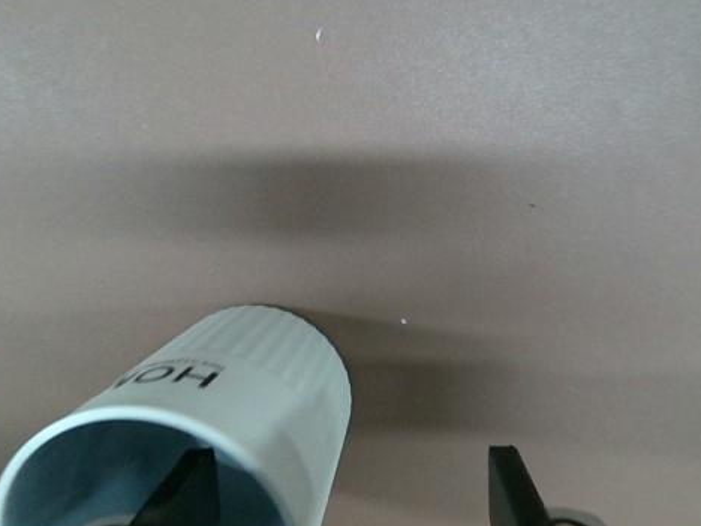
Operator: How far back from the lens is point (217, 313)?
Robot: The depth is 22.9 centimetres.
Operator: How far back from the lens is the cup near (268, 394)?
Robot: The depth is 17.2 centimetres.
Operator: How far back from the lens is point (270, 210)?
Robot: The depth is 22.3 centimetres.
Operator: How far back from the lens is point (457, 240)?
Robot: The depth is 21.3 centimetres.
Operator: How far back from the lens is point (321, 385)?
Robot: The depth is 20.2 centimetres.
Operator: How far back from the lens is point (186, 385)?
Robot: The depth is 16.0 centimetres.
